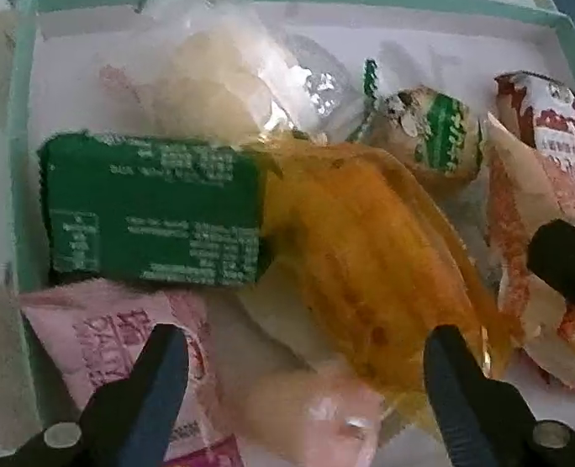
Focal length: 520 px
[request] What depth does the camera see the jelly cup at x=313, y=417 at? Answer in inches.
[reply] I'd estimate 6.1 in.
[request] Under 3 in from the camera, the green-rimmed tray at x=21, y=98?
[reply] No.
[request] Which would the camera see as farther away: point x=523, y=93 or point x=477, y=427?
[reply] Point x=523, y=93 is further away.
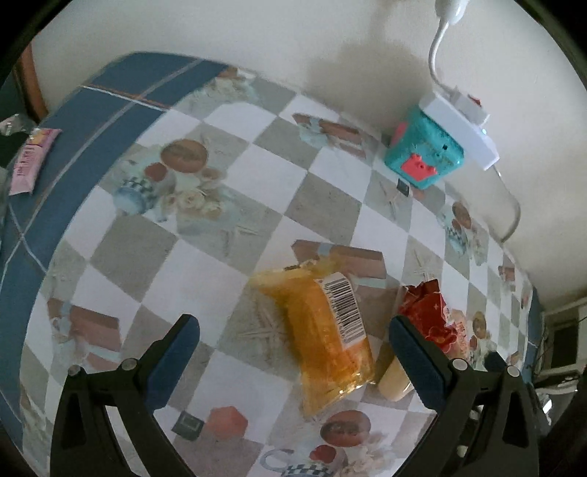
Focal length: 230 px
[request] What depth does the camera see the yellow packet at x=323, y=338 at? Answer in inches.
[reply] I'd estimate 5.0 in.
[request] Under 10 in from the camera, point x=297, y=224?
[reply] Yes.
[request] Which would the camera see as farther away: point x=168, y=113 or point x=319, y=426?
[reply] Point x=168, y=113 is further away.
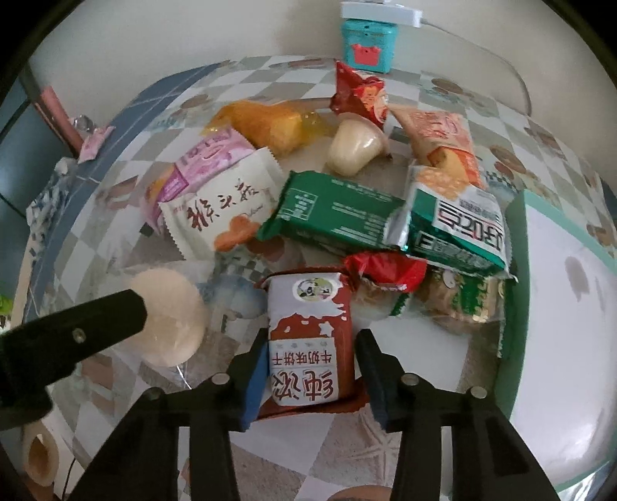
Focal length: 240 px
[request] What depth does the camera see the jelly cup at x=355, y=148 at? Answer in inches.
[reply] I'd estimate 5.8 in.
[request] Under 7 in from the camera, the red-and-white biscuit packet at x=309, y=320?
[reply] Yes.
[request] Which would the camera see as farther away: point x=494, y=151 or point x=266, y=463?
[reply] Point x=494, y=151 is further away.
